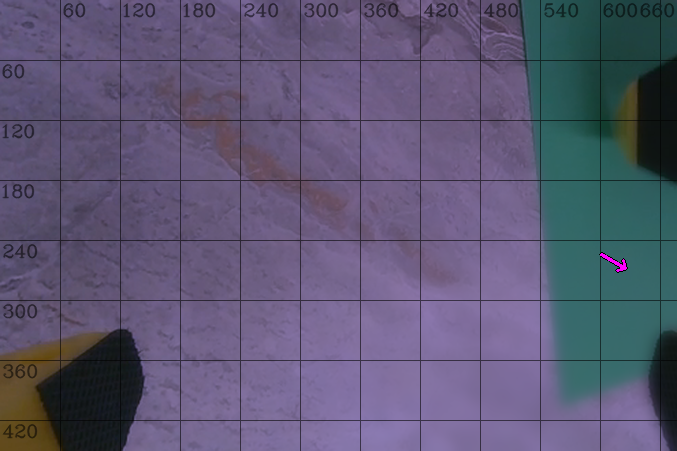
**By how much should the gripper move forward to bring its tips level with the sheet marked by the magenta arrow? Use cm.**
13.8 cm

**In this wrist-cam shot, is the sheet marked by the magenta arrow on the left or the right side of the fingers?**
Right

